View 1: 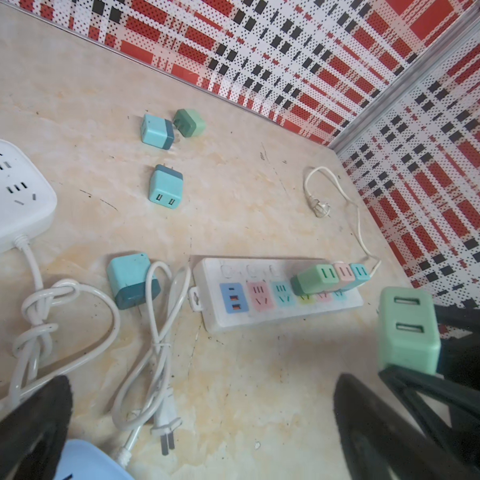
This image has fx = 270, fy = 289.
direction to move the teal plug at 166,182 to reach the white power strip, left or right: right
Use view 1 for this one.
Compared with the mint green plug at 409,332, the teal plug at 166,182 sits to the left in the photo.
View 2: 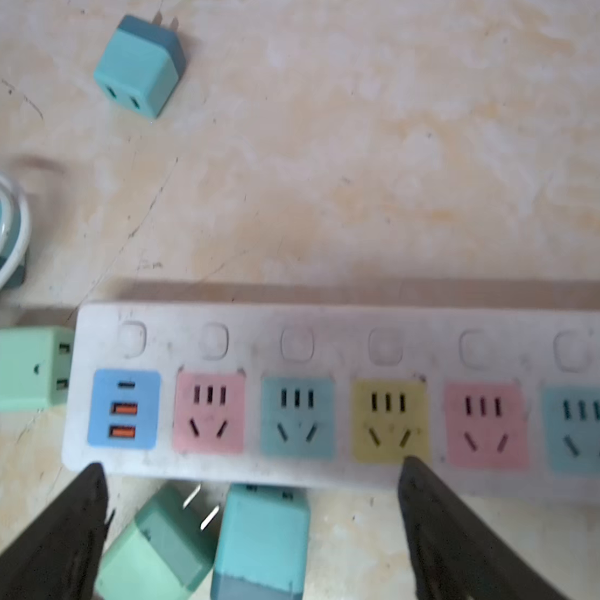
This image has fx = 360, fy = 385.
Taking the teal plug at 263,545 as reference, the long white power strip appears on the right side in the photo.
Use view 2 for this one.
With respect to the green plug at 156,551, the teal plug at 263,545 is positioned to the right in the frame.
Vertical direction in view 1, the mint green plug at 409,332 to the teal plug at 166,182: up.
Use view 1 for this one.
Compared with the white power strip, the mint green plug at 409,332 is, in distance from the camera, closer.
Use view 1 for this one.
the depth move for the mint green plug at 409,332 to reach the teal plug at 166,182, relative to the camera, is farther
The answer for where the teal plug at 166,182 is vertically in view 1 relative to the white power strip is up.
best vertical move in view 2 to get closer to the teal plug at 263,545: down
